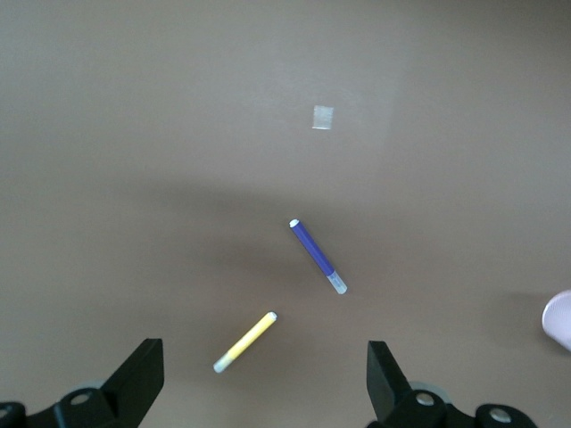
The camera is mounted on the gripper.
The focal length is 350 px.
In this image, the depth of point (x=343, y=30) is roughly 440 mm.
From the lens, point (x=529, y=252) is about 511 mm away.
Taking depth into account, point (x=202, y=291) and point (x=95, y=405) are 429 mm apart.
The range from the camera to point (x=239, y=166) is 478 mm.
